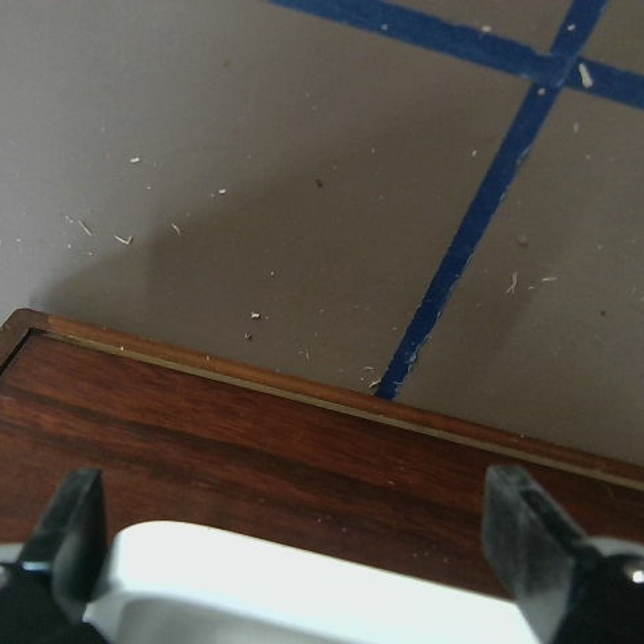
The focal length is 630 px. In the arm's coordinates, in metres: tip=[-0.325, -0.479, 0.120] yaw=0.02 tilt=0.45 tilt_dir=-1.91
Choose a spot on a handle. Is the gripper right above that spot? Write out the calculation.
Handle: at (307, 591)
Going straight down, the gripper lands at: (333, 241)
Offset right in the picture ≈ 0.006 m (measured in the arm's xy plane; from this camera angle, the point appears left of the landing spot)
Offset up in the picture ≈ -0.016 m
Picture right, in the arm's axes = (cos(yaw), sin(yaw)) = (cos(0.02), sin(0.02)) = (1.000, 0.020)
Picture up, in the arm's axes = (-sin(yaw), cos(yaw)) = (-0.020, 1.000)
Move = offset right × picture right + offset up × picture up = 0.006 × (1.000, 0.020) + (-0.016) × (-0.020, 1.000) = (0.006, -0.016) m
New position = tip + move = (-0.325, -0.479) + (0.006, -0.016) = (-0.319, -0.495) m
Distance to move = √(0.006² + (-0.016)²) = 0.017 m
Lined up (within 0.02 m)? 0.017 < 0.02, so yes
